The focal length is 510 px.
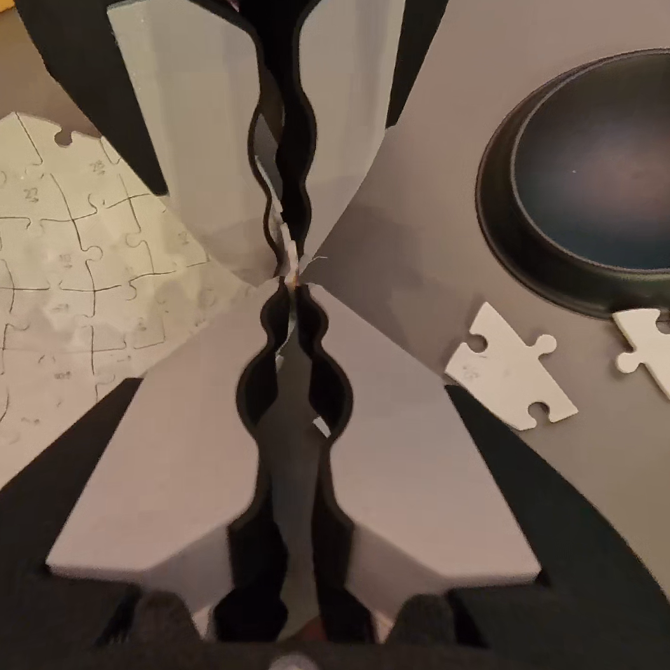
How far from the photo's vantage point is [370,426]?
0.086 m

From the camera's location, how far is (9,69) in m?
0.269

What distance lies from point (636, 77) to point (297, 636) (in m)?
0.198

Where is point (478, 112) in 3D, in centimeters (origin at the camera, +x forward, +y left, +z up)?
(18.7, -4.9, 7.9)

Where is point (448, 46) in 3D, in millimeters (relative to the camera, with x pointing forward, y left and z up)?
(198, -41, 109)

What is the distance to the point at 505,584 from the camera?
6.5 cm

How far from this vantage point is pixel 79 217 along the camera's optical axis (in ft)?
0.596

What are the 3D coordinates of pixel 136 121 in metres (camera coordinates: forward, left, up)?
(0.103, 0.042, 0.044)

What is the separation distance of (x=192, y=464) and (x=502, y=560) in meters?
0.045

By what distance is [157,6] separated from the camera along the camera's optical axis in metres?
0.091

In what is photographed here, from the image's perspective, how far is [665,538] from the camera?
13.9cm

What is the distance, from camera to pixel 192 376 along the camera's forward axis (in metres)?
0.094

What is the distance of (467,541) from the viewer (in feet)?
0.228

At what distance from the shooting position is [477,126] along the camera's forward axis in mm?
185

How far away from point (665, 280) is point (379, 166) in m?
0.098
